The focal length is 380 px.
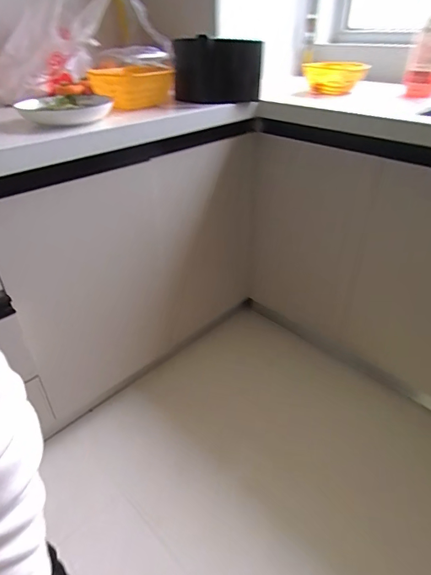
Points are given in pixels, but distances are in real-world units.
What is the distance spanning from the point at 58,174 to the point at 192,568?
950mm

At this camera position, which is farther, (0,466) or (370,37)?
(370,37)

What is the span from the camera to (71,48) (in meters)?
1.05

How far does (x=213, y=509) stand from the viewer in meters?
1.01

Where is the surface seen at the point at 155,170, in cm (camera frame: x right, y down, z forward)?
(-15.7, -30.3, 98.1)

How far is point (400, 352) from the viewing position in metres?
1.23

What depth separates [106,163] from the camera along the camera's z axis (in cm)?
79.8

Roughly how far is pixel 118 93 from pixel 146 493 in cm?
103.3

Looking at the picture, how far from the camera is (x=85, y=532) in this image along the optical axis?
0.94 meters

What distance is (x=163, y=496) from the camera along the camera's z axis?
1.04 meters

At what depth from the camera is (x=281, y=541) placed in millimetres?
940

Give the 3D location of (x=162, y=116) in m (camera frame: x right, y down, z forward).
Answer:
(-0.123, -0.400, 0.882)

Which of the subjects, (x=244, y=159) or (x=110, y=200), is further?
(x=244, y=159)

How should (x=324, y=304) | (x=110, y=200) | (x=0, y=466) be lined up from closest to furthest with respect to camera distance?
(x=0, y=466) → (x=110, y=200) → (x=324, y=304)

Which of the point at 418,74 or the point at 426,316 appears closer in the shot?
the point at 418,74

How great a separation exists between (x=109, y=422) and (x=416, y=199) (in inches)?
42.89

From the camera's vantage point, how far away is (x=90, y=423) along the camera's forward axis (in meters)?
1.15

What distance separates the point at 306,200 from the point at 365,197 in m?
0.20

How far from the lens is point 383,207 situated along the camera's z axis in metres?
1.09

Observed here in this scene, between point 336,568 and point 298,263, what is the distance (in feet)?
3.10

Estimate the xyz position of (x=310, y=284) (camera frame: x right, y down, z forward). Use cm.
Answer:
(36.8, -1.2, 146.1)

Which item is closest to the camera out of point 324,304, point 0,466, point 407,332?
point 0,466

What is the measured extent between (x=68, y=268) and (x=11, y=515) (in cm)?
90.0
